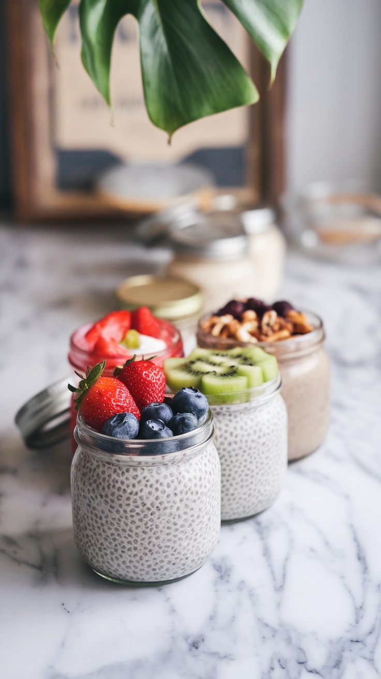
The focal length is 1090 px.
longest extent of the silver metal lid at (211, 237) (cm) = 6.5
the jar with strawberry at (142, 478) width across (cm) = 7.5
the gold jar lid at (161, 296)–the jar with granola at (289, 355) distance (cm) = 20.0
